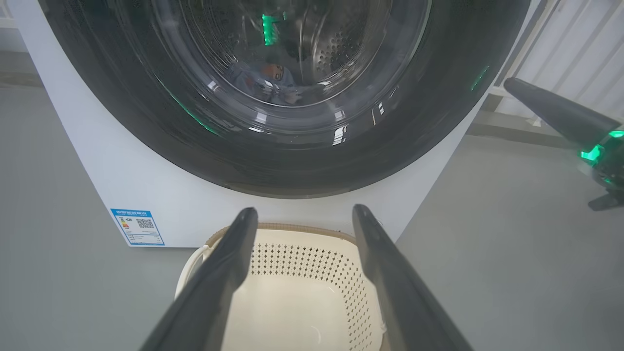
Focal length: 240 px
What's the spatial distance between the small blue label sticker at pixel (137, 226) and the perforated steel drum at pixel (336, 48)? Report lengths in centimeters. Leave out the unit.
=> 45.5
How much further from the camera does the small blue label sticker at pixel (137, 226) appear to be than the washing machine door at pixel (302, 171)? Report lengths in centimeters. Leave out the unit.
=> 9.1
Range to the perforated steel drum at pixel (336, 48)? Report lengths in centimeters. Leave out the unit.
=> 31.0
Which of pixel (337, 325) or pixel (358, 150) is the shorter distance from the camera?
=> pixel (358, 150)
Tell me how far into the scene pixel (492, 62) sits, measured from the camera. Report lengths in centimeters. Leave out the unit.
=> 25.2
Give me the direct distance from pixel (441, 123) to pixel (358, 150). Report lengths in centimeters. Leave out the unit.
=> 11.0
